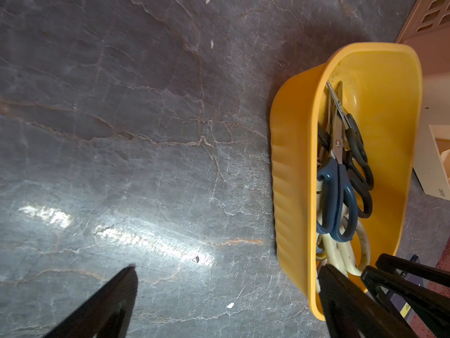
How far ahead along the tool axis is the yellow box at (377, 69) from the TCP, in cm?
It's 16 centimetres.
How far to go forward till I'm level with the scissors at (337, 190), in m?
Looks like 0.09 metres.
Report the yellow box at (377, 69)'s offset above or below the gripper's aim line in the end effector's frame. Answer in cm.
Move the gripper 8 centimetres up.
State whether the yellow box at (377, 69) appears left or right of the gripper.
Looks like right.
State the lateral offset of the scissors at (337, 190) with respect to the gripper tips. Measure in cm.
Maybe 10 centimetres to the right.
